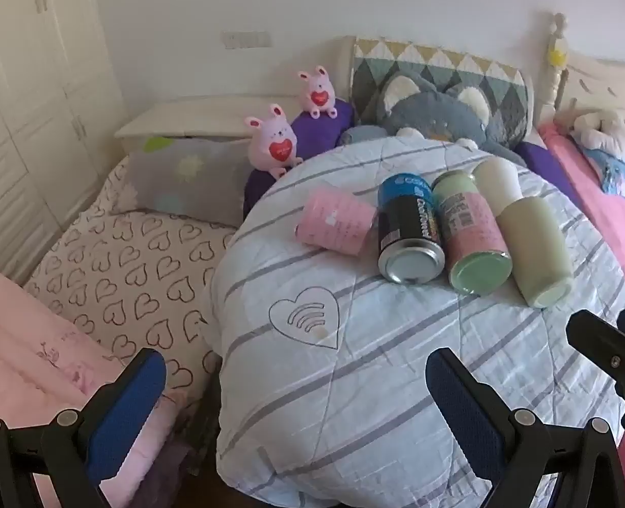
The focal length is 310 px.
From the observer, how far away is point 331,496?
207 mm

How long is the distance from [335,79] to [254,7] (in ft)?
1.791

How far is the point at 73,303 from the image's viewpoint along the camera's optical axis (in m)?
0.792

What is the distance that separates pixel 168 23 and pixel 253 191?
4.085ft

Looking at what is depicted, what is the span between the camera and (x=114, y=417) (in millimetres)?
65

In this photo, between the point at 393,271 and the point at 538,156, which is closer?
the point at 393,271

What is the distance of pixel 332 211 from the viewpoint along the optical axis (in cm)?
29.8

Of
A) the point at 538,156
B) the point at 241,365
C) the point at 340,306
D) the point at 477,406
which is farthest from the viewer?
the point at 538,156

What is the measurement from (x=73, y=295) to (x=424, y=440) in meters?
1.073

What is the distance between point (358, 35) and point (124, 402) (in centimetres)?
135.6

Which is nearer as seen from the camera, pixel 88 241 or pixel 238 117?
pixel 88 241

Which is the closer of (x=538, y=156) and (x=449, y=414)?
(x=449, y=414)

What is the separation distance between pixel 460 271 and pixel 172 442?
579 millimetres

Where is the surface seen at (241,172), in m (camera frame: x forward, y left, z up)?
(0.962, 0.226, 0.261)

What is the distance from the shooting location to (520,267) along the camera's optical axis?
0.912ft

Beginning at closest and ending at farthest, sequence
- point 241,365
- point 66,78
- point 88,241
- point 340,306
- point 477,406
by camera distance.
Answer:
point 477,406, point 241,365, point 340,306, point 88,241, point 66,78

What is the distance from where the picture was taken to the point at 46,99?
1.015 meters

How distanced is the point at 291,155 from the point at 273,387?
55.5cm

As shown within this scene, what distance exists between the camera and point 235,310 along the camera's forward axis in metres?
0.290

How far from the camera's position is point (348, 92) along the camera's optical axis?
1.018m

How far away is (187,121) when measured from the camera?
123.6 centimetres

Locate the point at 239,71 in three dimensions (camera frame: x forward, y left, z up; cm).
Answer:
(130.3, 33.8, 88.3)

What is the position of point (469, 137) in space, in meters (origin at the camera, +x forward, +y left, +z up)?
(0.852, -0.499, 0.366)
